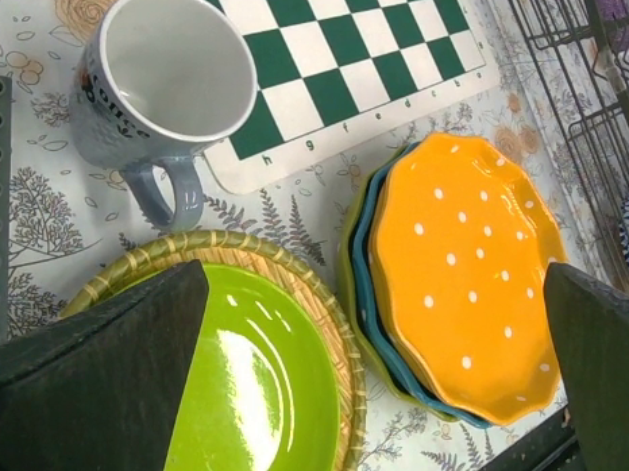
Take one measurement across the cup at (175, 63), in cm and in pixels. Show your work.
Actual size ≈ 9.1 cm
Endpoints: (122, 176), (205, 2)
Size in the image = √((205 - 122)² + (176 - 2)²) = 193 px
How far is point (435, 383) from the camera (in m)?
0.327
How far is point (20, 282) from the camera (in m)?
0.258
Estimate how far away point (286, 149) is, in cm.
37.3
